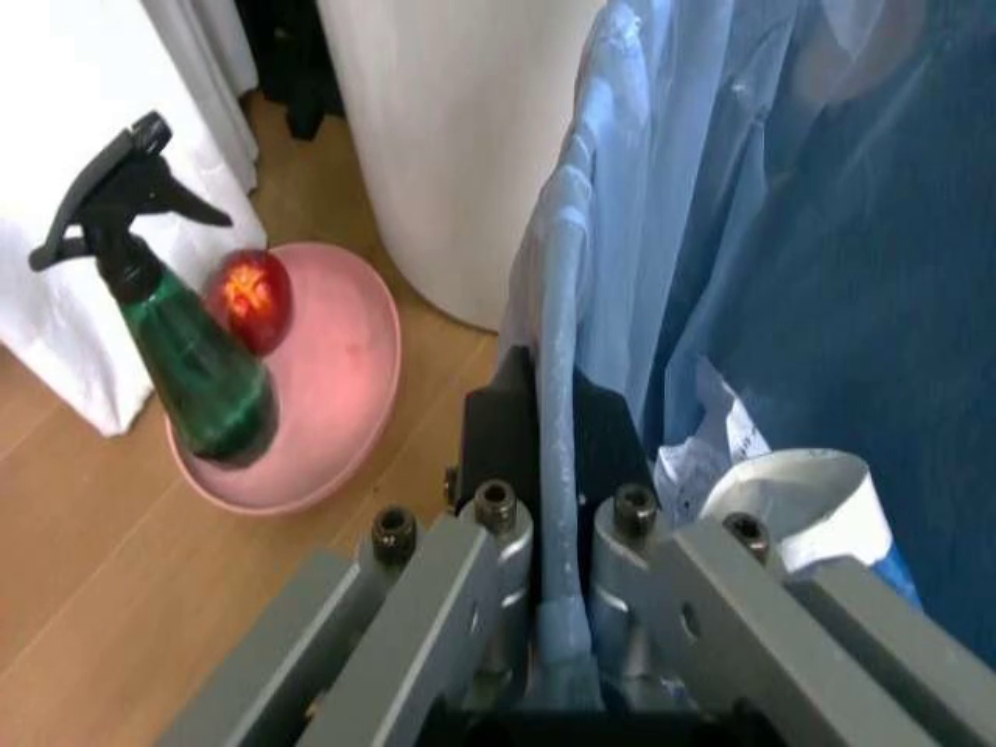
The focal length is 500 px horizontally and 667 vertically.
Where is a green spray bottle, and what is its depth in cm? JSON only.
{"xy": [212, 388], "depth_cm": 37.8}
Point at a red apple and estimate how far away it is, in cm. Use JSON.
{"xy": [251, 302], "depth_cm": 41.7}
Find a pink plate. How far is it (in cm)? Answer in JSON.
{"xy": [333, 366], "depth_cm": 46.6}
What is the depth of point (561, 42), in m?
0.284
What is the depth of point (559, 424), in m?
0.098
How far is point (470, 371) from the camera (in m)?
0.474
